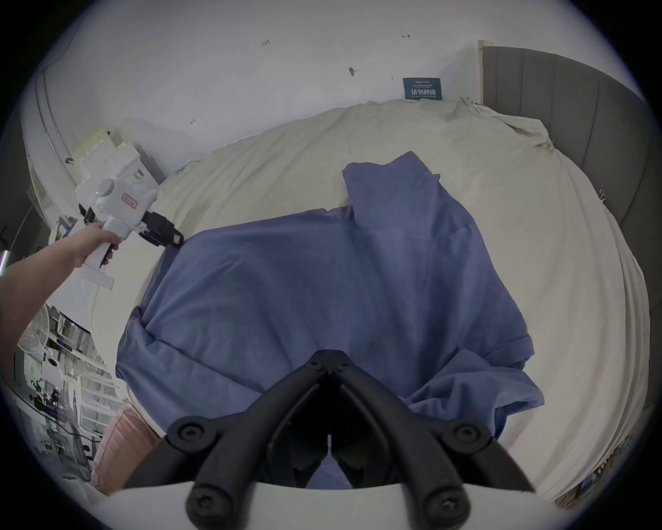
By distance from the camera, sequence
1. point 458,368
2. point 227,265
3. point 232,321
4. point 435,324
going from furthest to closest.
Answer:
point 227,265
point 232,321
point 435,324
point 458,368

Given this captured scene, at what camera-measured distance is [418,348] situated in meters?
0.156

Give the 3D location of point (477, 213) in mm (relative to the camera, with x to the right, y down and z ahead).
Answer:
(188, -66, 206)

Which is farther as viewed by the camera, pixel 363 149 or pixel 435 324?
pixel 363 149

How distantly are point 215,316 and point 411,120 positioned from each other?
2.057 ft

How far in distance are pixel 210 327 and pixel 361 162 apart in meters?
0.367

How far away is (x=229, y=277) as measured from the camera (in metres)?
0.249

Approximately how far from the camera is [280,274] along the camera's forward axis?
9.29 inches

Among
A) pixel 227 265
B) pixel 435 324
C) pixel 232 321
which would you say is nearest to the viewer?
pixel 435 324

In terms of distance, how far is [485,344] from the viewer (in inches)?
5.37

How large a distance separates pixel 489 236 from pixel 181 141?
1668 millimetres

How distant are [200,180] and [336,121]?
1.815 feet

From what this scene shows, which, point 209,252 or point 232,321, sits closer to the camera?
point 232,321

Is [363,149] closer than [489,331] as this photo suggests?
No

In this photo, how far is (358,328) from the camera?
0.180 metres

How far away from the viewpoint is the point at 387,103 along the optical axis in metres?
0.633

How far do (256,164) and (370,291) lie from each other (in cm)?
49.3

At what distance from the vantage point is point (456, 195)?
0.230 metres

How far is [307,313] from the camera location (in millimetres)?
203

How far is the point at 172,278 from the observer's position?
29.1 centimetres

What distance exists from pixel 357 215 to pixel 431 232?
0.303 feet

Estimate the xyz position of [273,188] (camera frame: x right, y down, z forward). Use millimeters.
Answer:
(-116, -153, 372)

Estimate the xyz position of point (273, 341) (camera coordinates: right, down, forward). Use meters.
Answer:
(-0.060, 0.080, 0.193)
